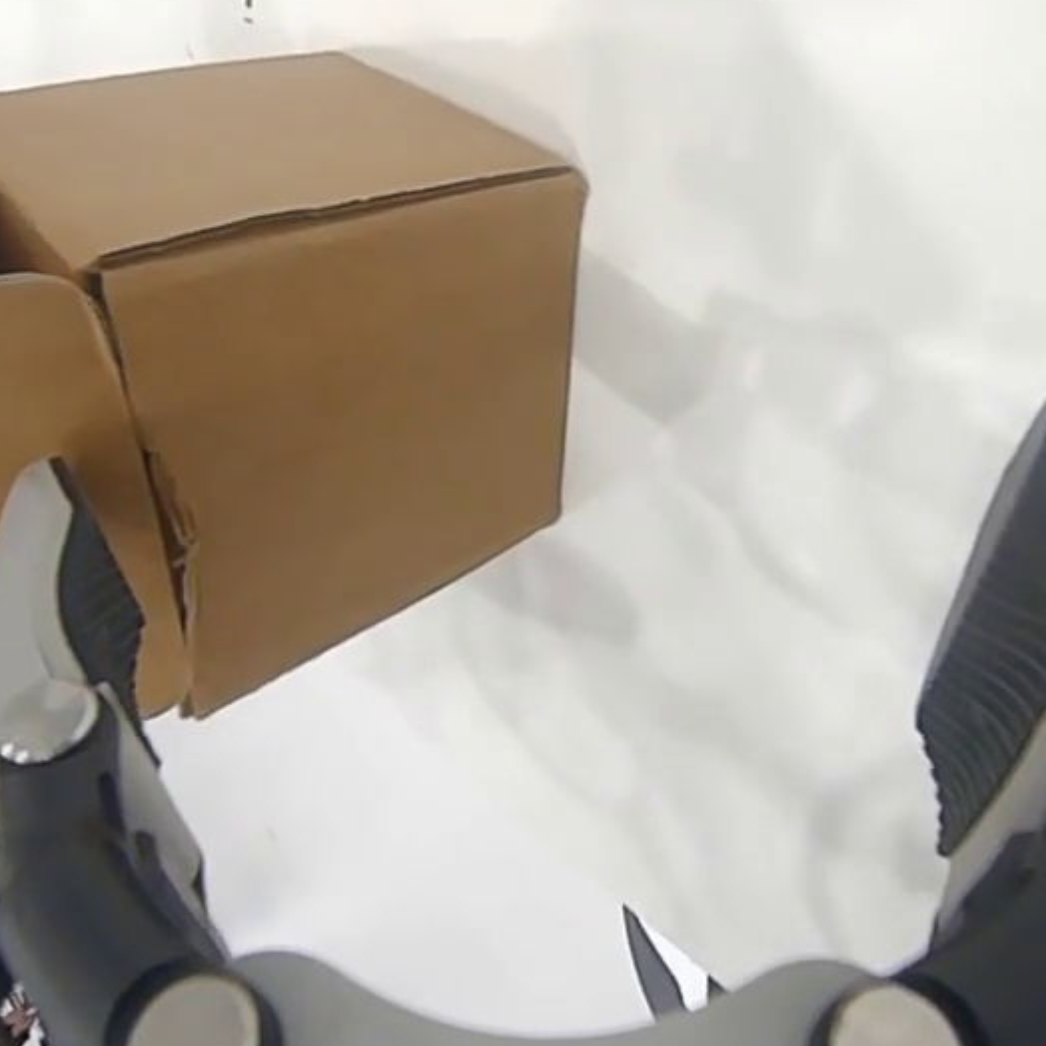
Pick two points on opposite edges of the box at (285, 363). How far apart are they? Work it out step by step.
Real span ≈ 10.2 cm
Edges: (157, 72), (395, 613)
Span in the image = sqrt((395 - 157)^2 + (613 - 72)^2) = 591 px
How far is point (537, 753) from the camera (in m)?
0.242
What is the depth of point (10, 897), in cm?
7.1
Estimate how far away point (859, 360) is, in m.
0.137
